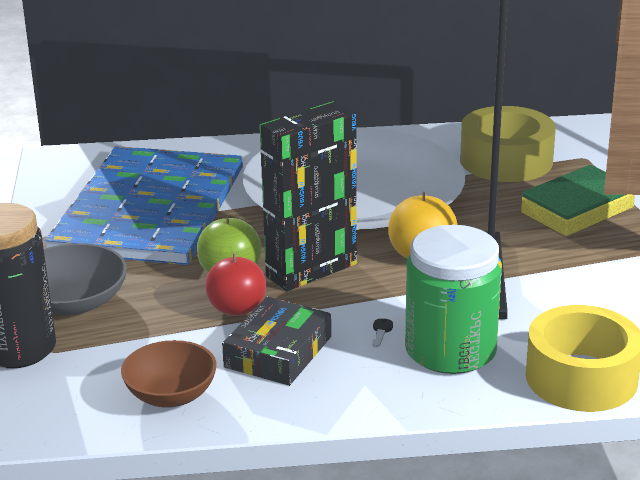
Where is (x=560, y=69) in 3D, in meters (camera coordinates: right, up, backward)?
(0.358, 0.254, -2.010)

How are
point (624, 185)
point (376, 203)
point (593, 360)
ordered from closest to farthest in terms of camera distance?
point (593, 360), point (624, 185), point (376, 203)

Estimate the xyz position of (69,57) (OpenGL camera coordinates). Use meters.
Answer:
(-0.357, 0.260, -1.924)

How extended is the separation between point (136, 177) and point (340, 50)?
0.48m

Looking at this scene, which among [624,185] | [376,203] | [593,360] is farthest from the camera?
[376,203]

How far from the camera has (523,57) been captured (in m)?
2.00

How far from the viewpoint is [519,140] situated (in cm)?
158.8

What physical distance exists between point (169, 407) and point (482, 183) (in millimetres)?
541

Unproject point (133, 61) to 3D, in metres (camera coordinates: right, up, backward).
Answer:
(-0.267, 0.256, -1.937)

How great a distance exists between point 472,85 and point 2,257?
3.194 feet

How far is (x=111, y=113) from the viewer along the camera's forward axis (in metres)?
1.97

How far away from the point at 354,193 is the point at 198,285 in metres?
0.19

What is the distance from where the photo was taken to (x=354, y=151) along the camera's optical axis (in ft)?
4.51

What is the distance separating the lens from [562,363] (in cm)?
119.8

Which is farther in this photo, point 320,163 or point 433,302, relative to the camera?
point 320,163

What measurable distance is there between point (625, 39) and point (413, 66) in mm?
739

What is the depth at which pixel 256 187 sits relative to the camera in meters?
1.56

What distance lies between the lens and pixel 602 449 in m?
2.15

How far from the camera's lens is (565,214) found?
4.837 feet

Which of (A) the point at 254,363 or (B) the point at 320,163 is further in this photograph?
(B) the point at 320,163

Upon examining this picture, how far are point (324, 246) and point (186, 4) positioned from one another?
63.4 centimetres

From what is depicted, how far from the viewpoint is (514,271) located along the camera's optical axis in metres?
1.43
